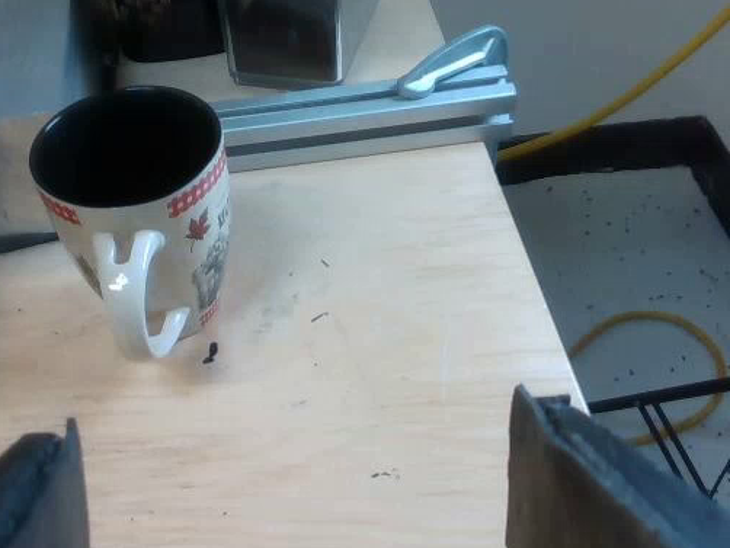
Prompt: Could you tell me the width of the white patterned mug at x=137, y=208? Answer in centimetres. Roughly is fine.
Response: approx. 8 cm

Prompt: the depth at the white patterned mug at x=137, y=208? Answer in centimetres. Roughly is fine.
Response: approx. 35 cm

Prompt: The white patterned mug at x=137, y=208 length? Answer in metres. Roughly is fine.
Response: approx. 0.12 m

